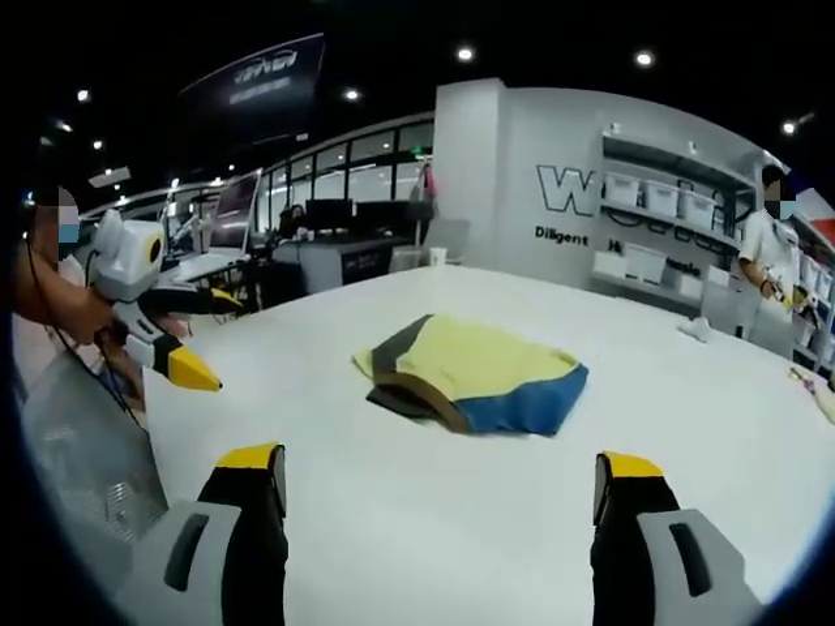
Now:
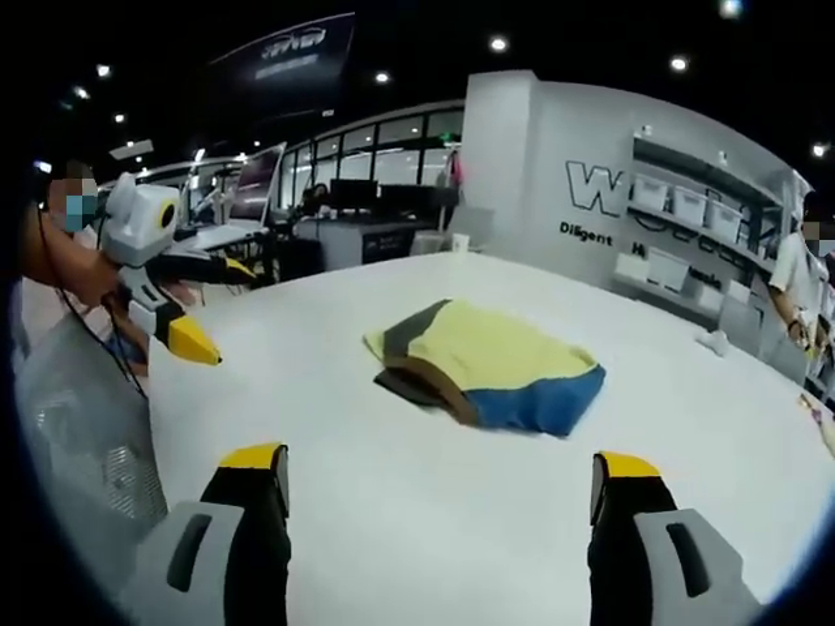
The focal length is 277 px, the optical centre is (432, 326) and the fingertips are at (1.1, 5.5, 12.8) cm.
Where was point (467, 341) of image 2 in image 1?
[452, 353]
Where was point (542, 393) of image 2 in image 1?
[527, 396]
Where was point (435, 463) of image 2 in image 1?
[430, 471]
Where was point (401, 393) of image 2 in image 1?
[392, 407]
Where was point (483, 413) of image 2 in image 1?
[473, 420]
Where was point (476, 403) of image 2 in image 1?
[466, 412]
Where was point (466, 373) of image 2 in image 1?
[453, 384]
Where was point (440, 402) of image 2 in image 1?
[431, 413]
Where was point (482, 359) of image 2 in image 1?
[467, 369]
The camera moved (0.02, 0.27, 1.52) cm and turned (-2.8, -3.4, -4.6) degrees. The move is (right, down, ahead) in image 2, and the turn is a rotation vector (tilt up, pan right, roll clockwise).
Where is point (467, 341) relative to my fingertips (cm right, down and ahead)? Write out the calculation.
Match in image 1: (452, 353)
Lens distortion: small
Without the rotation = (452, 353) rotated by (2.8, 3.4, 4.6) degrees = (467, 342)
Disparity in y = 342 - 341 = 1 px, too small to triangulate
Depth ~ 34.4 cm
Right of the camera = (x - centre x) * depth / focal length = (467 - 432) * 34.4 / 277 = 4.3 cm
Down from the camera = (y - centre y) * depth / focal length = (341 - 326) * 34.4 / 277 = 1.9 cm
From the fingertips = (right, down, depth) - fingertips = (4.3, 1.9, 34.4) - (1.1, 5.5, 12.8) = (3.2, -3.6, 21.6) cm
Between the fingers? no
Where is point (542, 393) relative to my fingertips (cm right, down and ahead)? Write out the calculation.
Match in image 1: (527, 396)
Lens distortion: small
Without the rotation = (527, 396) rotated by (2.8, 3.4, 4.6) degrees = (539, 391)
Disparity in x = 539 - 542 = -3 px, too small to triangulate
Depth ~ 29.2 cm
Right of the camera ~ 12.5 cm
Down from the camera ~ 7.6 cm
From the fingertips = (right, down, depth) - fingertips = (12.5, 7.6, 29.2) - (1.1, 5.5, 12.8) = (11.4, 2.1, 16.4) cm
Between the fingers? no
